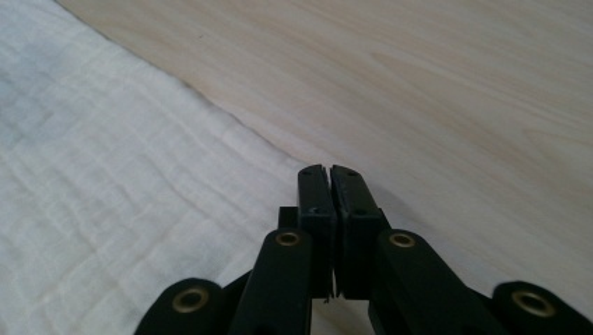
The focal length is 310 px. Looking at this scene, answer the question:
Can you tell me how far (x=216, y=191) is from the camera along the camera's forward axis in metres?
0.122

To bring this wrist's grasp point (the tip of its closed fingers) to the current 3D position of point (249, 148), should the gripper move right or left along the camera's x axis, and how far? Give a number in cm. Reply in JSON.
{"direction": "left", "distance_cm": 2.8}

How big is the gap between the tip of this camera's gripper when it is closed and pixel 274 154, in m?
0.026

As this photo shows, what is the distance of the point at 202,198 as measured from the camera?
12.1 cm

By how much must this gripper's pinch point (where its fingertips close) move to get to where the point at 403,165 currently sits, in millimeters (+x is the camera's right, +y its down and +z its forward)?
(34, -7, 8)

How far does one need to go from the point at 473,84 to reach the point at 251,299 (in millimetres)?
132

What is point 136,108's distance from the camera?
0.464ft

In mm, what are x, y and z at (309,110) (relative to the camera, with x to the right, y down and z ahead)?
(6, -25, 134)

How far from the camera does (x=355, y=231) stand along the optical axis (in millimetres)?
72

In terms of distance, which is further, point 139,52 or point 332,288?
point 139,52

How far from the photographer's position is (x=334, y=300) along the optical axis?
0.094 meters

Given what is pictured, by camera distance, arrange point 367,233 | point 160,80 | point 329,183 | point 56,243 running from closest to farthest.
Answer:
point 367,233 < point 329,183 < point 56,243 < point 160,80

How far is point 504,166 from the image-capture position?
0.383 feet

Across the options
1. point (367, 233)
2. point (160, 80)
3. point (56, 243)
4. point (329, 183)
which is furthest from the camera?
point (160, 80)

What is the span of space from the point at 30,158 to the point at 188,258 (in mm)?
90

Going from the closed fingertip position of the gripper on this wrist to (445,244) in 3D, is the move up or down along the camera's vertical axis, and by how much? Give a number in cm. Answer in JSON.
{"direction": "down", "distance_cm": 2.1}

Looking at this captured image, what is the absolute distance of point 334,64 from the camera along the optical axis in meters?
0.143

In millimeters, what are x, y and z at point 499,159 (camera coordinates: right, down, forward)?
(80, -3, 118)

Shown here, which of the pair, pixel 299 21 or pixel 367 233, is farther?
pixel 299 21

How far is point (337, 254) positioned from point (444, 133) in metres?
0.077

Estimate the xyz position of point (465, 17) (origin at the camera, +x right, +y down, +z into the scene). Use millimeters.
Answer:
(83, -74, 149)

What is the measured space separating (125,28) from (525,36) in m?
0.201

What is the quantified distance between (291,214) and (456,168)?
0.073 metres

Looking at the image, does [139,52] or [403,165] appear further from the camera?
[139,52]

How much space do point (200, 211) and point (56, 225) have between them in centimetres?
5.9

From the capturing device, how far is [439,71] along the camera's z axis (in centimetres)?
13.7

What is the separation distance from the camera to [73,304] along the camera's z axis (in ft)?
0.354
